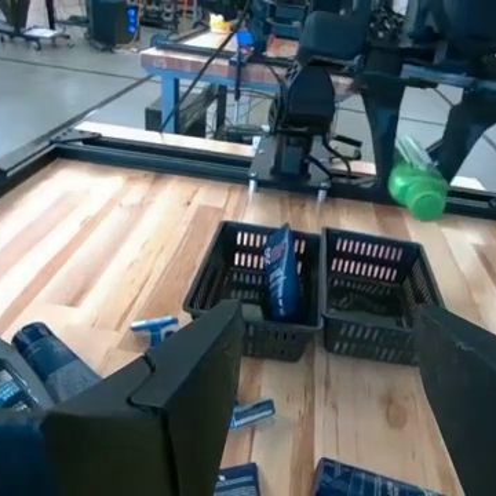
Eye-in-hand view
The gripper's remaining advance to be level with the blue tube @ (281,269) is 11.9 inches.
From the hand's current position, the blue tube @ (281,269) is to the left.
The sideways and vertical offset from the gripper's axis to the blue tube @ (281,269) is 0.8 inches left and 4.2 inches down.
